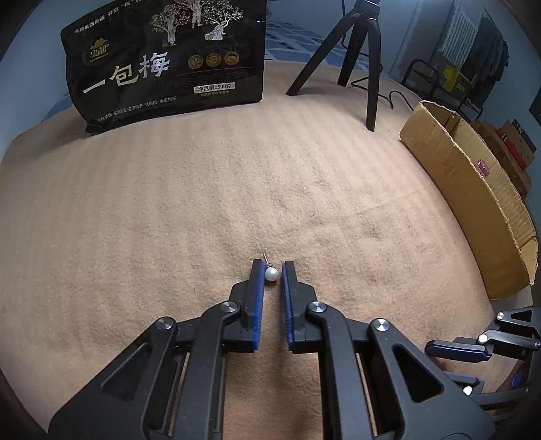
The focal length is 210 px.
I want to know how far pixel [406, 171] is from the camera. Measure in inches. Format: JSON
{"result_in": 7.8}
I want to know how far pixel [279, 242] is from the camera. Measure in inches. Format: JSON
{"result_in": 5.4}
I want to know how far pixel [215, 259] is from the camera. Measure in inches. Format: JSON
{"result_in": 4.9}
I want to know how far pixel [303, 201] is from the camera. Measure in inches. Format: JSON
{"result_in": 6.1}
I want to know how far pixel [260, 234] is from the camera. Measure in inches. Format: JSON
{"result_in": 5.4}
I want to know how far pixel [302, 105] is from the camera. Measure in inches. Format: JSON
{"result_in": 9.3}
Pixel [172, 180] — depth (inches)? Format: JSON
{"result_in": 6.0}
